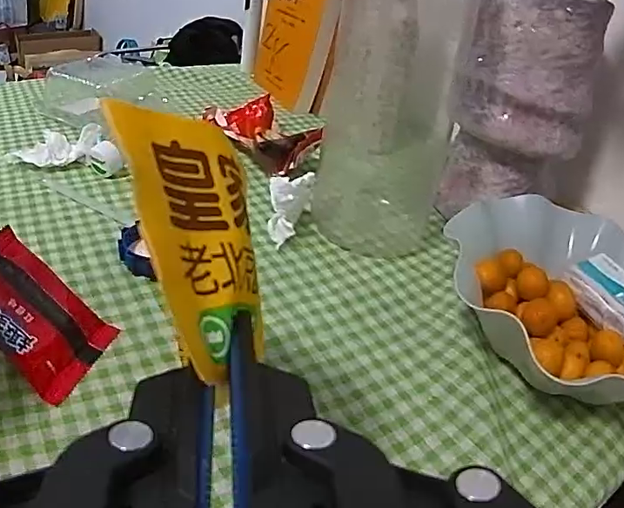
Q1. Give the depth of the spot at (x=602, y=261) relative to the camera.
(A) 247 millimeters (B) 378 millimeters (C) 161 millimeters
A1. B

Q2. Judging from the image, how far is the spot at (x=332, y=355) from the spot at (x=409, y=280)?
(A) 110 millimeters (B) 675 millimeters (C) 201 millimeters (D) 369 millimeters
A2. A

Q3. Tell me how far into the scene the spot at (x=10, y=467) sits, measured from the camera.
(A) 340 millimeters (B) 144 millimeters (C) 221 millimeters
A3. C

Q4. For the spot at (x=332, y=355) and the spot at (x=281, y=52), which is farther from the camera?
(A) the spot at (x=281, y=52) (B) the spot at (x=332, y=355)
A4. A

Q5. Camera-to-spot at (x=244, y=111) range?
(A) 576 millimeters (B) 400 millimeters
A5. A

Q6. Compare the depth of the spot at (x=327, y=343) and the spot at (x=409, y=280). Which is farther?
(A) the spot at (x=409, y=280) (B) the spot at (x=327, y=343)
A6. A

Q7. How much is the distance from the spot at (x=244, y=111) to the spot at (x=327, y=343)?
(A) 328 millimeters (B) 197 millimeters
A7. A

Q8. How far do you reckon the spot at (x=281, y=52) is from the spot at (x=10, y=467)?
(A) 393 millimeters (B) 625 millimeters
A8. B

